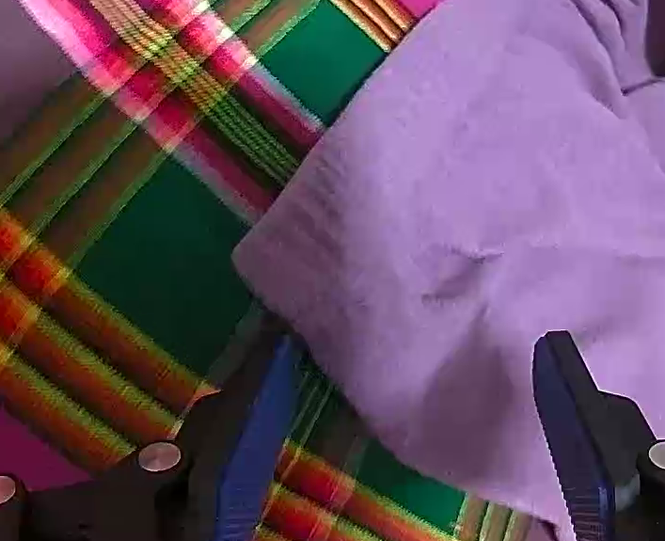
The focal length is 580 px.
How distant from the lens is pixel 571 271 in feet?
0.58

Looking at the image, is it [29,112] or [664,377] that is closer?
[29,112]

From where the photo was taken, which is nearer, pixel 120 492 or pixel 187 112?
pixel 120 492

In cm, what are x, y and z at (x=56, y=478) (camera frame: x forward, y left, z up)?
(10.0, 5.5, -4.1)

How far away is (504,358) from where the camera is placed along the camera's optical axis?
15.0 cm

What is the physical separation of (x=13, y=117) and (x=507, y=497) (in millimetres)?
147

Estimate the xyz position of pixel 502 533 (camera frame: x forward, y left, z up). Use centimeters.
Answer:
(15.2, -4.6, -7.8)

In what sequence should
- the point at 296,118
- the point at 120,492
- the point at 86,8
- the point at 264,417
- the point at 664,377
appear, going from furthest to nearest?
the point at 664,377
the point at 296,118
the point at 86,8
the point at 264,417
the point at 120,492

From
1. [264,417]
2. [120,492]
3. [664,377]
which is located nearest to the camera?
[120,492]

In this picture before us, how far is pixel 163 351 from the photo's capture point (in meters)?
0.12

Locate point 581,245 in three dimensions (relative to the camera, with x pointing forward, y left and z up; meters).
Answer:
(0.183, -0.084, 0.007)

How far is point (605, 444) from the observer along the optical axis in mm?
78

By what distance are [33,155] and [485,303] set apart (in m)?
0.12

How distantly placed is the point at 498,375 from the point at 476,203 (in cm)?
5.2

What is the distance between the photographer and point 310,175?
0.461 ft

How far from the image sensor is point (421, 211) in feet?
0.51

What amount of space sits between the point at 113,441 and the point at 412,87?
12.7 centimetres

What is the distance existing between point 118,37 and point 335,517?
0.408 feet

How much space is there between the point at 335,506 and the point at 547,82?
0.17m

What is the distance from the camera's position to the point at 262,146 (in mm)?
145

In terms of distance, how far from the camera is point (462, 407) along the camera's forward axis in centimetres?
14.2

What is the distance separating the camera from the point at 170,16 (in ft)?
0.45
